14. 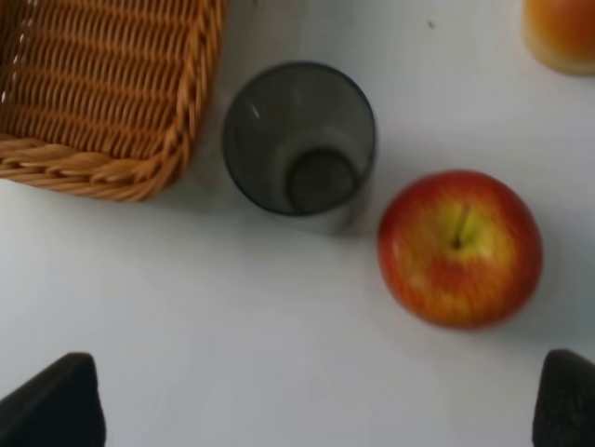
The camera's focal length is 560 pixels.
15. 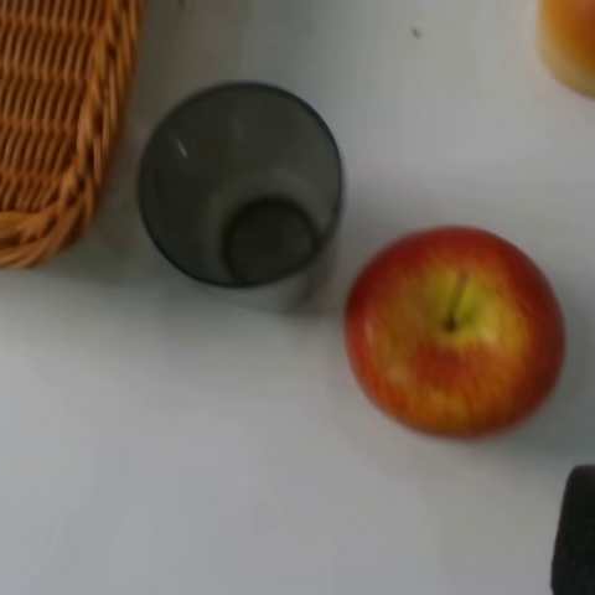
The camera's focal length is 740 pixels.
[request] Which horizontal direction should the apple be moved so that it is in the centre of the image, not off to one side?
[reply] left
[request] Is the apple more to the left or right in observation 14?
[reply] right
